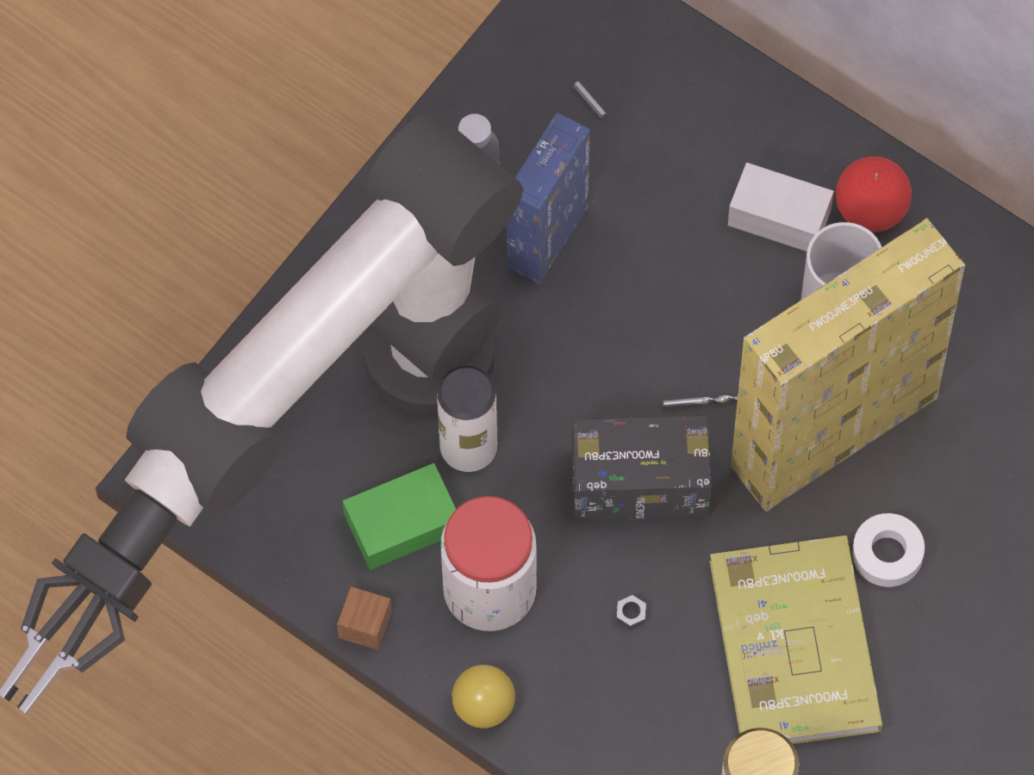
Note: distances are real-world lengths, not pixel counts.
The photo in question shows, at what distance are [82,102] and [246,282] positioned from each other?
0.295 metres

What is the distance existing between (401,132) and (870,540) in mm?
597

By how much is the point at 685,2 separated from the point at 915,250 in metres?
0.631

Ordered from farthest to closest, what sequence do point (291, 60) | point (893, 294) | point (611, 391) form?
point (291, 60) > point (611, 391) > point (893, 294)

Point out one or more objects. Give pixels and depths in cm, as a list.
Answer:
- jar [488,563]: 394.1 cm

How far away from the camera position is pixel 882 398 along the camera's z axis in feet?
13.258

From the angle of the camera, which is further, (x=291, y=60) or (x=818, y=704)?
(x=291, y=60)

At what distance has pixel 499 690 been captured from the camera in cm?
398.2

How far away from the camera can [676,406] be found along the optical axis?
414.1cm

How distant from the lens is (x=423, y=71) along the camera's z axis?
5079mm

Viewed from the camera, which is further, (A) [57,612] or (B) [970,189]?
(B) [970,189]

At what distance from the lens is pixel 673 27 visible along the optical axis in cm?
430.1

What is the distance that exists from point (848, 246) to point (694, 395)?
0.651ft

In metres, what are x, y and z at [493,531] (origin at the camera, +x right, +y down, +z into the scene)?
(-0.021, 0.128, 3.953)

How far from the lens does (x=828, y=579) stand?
405.8cm

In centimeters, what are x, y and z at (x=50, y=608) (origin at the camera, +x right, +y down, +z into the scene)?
(-50.5, 23.9, 482.6)

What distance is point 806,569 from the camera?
406.1 centimetres

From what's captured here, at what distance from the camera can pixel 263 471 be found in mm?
3962
